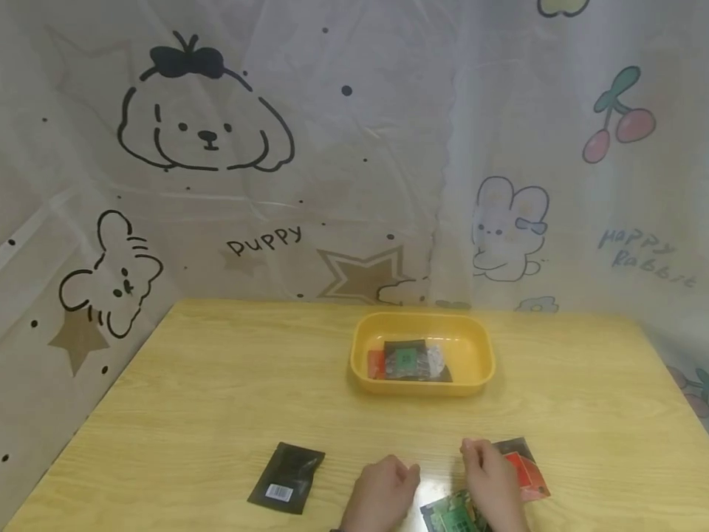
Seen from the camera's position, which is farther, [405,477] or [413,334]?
[413,334]

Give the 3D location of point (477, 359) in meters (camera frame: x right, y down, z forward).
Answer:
(0.230, 0.194, 0.661)

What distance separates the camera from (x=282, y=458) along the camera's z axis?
1.845ft

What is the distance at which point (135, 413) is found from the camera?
65.5cm

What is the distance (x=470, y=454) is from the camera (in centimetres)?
46.3

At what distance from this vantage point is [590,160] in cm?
48.4

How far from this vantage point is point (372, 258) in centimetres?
70.1

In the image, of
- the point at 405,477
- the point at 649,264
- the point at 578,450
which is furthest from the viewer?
the point at 649,264

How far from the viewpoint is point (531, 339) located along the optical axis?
709 millimetres

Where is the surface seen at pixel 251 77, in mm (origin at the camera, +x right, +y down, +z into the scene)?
(-127, -265, 487)

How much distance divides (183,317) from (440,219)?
582 millimetres

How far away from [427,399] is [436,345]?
114mm

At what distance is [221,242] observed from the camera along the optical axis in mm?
710

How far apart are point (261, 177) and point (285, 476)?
49.0cm

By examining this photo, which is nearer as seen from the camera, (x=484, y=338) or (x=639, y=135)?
(x=639, y=135)

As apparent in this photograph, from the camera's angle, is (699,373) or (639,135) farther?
(699,373)

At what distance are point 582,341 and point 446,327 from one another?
11.52 inches

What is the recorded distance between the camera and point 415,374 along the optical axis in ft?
2.126

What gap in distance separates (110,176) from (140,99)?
167 mm

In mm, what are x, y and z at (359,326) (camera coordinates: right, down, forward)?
(12, 122, 677)

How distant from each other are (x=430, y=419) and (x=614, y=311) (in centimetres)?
48.6

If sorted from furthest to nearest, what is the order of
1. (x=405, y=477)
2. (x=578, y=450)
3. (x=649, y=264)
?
1. (x=649, y=264)
2. (x=578, y=450)
3. (x=405, y=477)

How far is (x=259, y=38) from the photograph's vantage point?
1.492 feet
